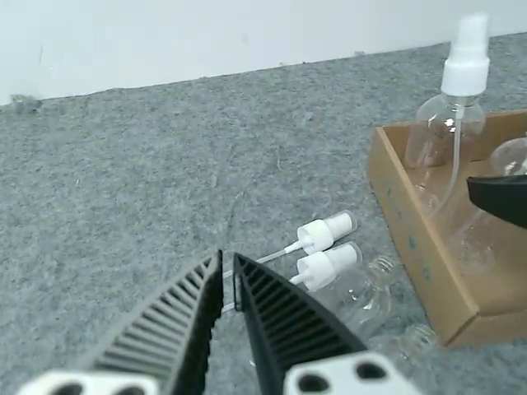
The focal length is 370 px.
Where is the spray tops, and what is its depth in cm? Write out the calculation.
Pixel: (325, 233)
Opposite edges: (300, 227), (313, 252)
Apparent size = √((313 − 300)² + (252 − 227)²) = 28 px
Real size ≈ 2.1 cm
Depth = focal length × real size / apparent size = 370 × 2.1 / 28 = 27.8 cm
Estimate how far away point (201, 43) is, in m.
0.442
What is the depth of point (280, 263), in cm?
28.4
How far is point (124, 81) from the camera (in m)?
0.464
